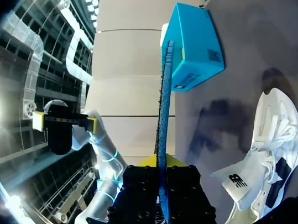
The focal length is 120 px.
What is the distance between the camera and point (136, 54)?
5.403 feet

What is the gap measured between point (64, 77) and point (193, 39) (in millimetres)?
6636

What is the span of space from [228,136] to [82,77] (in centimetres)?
770.5

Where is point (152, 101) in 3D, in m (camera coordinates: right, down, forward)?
(0.046, -0.155, 1.632)

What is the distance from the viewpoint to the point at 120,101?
63.36 inches

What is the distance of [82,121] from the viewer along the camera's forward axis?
0.229 meters

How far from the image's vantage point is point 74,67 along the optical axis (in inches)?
206.96

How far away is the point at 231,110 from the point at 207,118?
5.81 inches

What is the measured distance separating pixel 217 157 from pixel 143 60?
1.680 m

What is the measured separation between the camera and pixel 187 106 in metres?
0.628

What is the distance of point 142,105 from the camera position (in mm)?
1616

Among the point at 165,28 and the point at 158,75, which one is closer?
the point at 165,28

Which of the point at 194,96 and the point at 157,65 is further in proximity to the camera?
the point at 157,65

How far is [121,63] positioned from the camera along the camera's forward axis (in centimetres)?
167.1

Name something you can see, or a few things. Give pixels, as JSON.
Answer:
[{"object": "white shoe", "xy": [264, 158]}]

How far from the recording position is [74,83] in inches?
225.31

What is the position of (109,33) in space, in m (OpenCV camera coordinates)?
(-0.683, -1.281, 1.511)

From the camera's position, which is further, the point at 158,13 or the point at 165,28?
the point at 158,13
